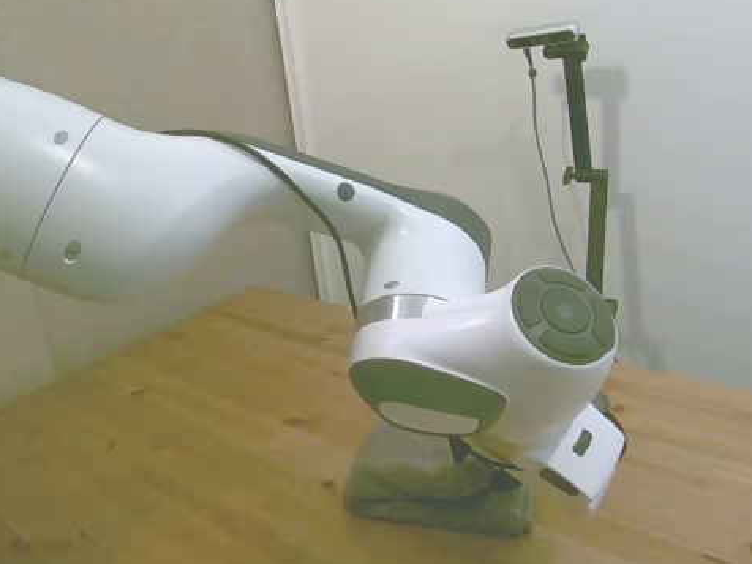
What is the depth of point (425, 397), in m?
0.402
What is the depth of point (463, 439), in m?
0.606
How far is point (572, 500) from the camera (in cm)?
51.9
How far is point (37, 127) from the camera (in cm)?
33.6
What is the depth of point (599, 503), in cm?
49.0
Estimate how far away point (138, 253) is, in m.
0.344
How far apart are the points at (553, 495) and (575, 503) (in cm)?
2.2
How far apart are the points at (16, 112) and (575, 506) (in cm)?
51.1
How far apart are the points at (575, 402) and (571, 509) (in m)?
0.189
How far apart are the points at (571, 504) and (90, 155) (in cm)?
46.9
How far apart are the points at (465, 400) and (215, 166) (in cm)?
21.9
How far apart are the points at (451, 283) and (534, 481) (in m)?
0.229
